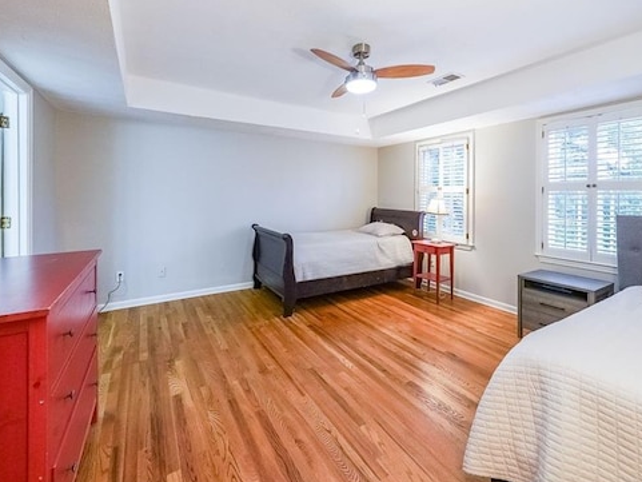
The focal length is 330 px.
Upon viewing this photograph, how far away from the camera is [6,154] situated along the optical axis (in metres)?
2.43

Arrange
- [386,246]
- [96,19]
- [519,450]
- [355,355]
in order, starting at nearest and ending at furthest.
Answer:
[519,450] < [96,19] < [355,355] < [386,246]

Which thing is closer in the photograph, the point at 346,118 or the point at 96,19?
the point at 96,19

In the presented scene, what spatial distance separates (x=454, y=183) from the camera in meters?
4.25

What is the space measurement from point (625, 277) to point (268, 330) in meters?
3.10

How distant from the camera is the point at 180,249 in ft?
13.7

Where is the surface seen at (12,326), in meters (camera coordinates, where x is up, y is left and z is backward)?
(-0.23, 0.86, -0.95)

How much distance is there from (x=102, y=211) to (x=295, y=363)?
2.78 m

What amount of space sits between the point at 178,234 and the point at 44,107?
69.5 inches

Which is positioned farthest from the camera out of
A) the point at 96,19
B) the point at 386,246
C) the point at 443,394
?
the point at 386,246

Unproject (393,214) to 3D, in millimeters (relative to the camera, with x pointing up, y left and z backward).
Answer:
(421, -1110, -5039)

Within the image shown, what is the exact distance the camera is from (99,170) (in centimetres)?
366

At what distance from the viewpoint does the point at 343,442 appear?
1.80 m

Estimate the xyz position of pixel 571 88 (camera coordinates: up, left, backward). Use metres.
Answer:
(1.20, -1.97, -2.51)

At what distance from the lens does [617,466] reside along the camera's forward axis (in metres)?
1.11

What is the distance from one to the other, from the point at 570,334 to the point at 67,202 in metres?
4.39

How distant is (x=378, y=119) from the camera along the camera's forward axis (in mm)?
4486

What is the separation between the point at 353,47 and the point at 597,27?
1603 mm

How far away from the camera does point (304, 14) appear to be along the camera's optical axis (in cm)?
199

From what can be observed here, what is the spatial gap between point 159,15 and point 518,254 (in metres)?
3.89

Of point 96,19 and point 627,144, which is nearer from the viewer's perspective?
point 96,19

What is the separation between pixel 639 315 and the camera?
5.73 feet

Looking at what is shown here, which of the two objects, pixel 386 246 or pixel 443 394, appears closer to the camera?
pixel 443 394
